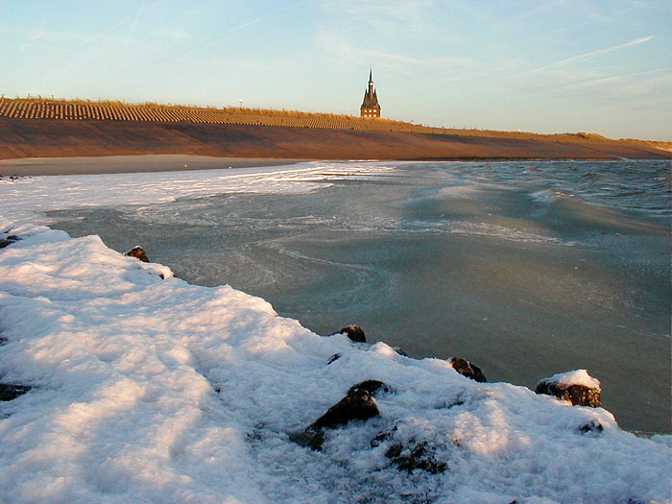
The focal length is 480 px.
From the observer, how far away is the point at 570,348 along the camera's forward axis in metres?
3.23

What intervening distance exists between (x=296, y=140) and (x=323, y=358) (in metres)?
35.6

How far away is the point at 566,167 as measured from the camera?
2648 cm

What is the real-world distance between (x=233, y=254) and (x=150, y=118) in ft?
121

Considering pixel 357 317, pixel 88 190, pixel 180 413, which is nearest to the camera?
pixel 180 413

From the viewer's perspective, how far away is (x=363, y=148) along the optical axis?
37.6m

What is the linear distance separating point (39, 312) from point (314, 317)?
1855 millimetres

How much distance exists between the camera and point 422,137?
157ft

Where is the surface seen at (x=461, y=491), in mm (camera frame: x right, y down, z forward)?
(380, 725, 1445)

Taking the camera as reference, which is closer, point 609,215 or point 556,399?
point 556,399

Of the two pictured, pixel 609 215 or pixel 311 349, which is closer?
pixel 311 349

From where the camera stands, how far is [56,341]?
6.88ft

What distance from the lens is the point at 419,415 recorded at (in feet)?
6.07

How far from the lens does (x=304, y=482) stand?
1.54 meters

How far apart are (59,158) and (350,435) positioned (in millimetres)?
25205

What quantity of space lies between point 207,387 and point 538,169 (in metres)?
24.8

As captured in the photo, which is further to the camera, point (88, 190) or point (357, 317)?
point (88, 190)

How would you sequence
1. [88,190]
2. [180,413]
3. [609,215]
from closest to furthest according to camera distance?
1. [180,413]
2. [609,215]
3. [88,190]

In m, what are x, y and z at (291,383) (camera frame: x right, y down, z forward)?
(-0.20, 0.60, 2.17)

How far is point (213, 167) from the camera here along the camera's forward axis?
2042 cm

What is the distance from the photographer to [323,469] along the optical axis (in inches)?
63.4

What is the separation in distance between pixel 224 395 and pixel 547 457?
4.16 ft

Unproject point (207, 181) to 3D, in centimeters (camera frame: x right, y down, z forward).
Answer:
(-374, -204, 1388)
